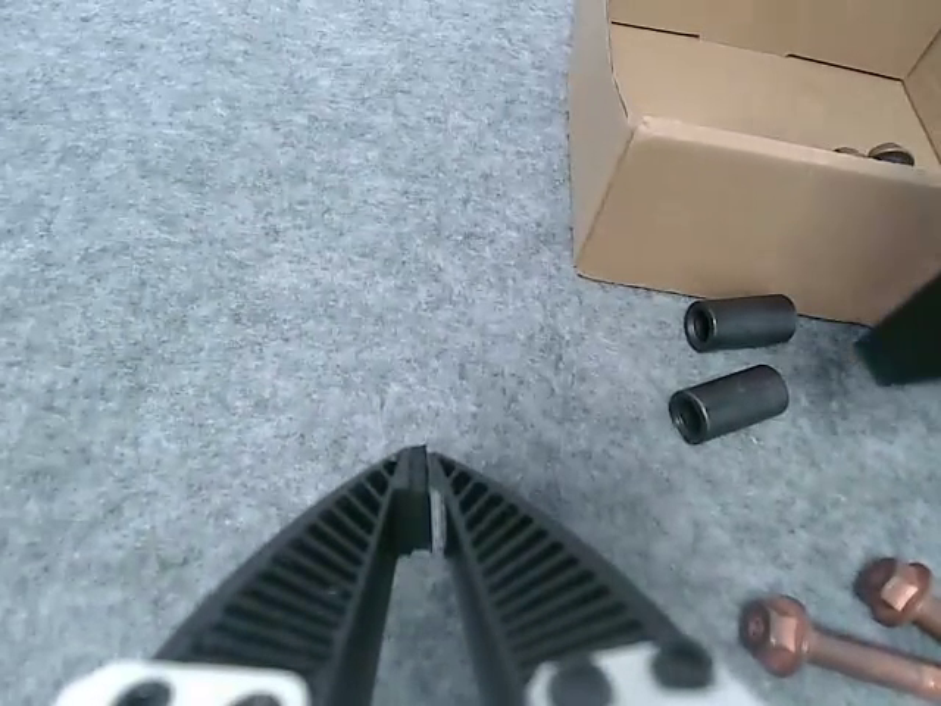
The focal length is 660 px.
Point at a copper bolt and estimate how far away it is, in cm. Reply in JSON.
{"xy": [893, 587], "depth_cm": 18.4}
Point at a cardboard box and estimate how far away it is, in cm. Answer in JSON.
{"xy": [713, 106], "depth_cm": 32.2}
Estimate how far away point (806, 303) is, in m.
0.25
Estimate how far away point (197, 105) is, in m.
0.27
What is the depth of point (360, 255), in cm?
23.7
